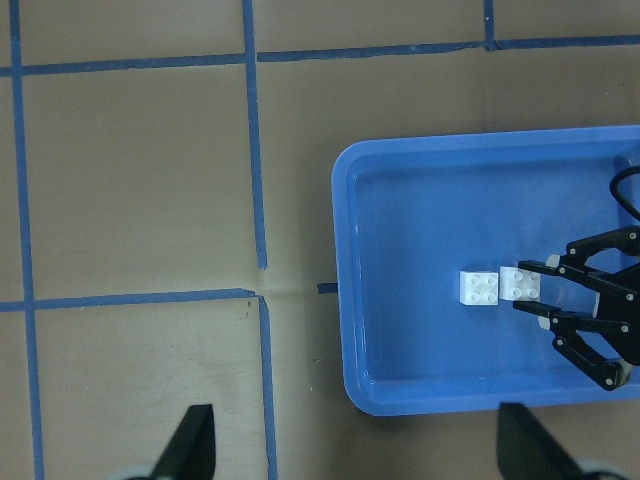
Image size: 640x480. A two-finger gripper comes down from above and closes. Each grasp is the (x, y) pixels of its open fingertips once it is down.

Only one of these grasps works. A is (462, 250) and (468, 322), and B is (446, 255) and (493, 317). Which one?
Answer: A

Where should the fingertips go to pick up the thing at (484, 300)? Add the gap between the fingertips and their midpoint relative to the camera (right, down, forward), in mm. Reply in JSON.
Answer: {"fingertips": [[474, 322], [476, 253]], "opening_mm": 70, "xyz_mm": [154, 49, 471]}

